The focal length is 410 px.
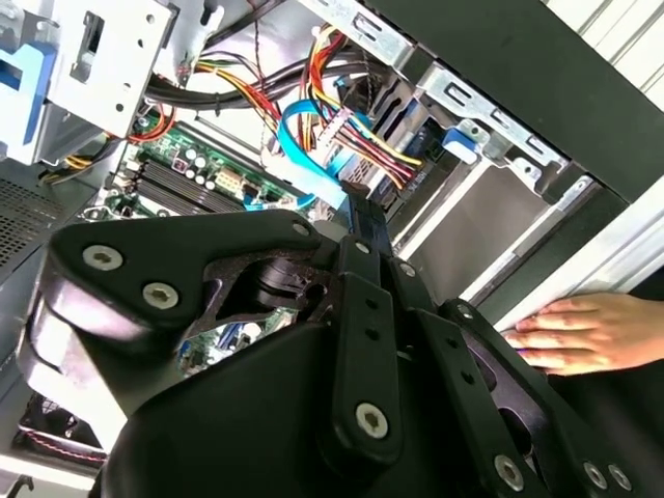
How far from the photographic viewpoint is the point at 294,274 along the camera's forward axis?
0.112m

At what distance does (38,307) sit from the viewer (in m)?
0.070

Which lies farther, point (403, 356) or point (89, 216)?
point (89, 216)

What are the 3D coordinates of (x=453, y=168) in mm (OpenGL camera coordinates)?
(62, 40, -207)

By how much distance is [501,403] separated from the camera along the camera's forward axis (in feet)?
0.342

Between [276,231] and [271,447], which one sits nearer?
[271,447]

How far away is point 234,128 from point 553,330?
14.82 inches

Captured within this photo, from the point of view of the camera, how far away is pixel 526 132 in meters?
0.181

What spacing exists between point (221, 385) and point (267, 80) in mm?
247

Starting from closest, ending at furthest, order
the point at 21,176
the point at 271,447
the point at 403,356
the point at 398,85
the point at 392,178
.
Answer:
1. the point at 271,447
2. the point at 403,356
3. the point at 392,178
4. the point at 398,85
5. the point at 21,176

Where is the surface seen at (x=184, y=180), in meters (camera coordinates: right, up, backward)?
(-0.123, 0.056, -0.345)

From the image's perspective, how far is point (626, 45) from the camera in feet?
1.050

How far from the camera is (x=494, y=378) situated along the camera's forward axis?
0.108 m

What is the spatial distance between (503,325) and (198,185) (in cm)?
36.7

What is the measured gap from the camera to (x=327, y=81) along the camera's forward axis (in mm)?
324

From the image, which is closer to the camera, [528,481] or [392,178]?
[528,481]

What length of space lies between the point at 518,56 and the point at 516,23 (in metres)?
0.012

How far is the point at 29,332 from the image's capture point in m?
0.074

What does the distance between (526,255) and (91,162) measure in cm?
31.6

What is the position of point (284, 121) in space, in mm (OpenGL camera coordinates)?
(-21, 56, -185)

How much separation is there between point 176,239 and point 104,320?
24mm

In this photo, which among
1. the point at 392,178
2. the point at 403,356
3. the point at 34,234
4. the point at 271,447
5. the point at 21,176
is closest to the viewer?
the point at 271,447

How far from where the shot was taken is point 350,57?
0.253 metres
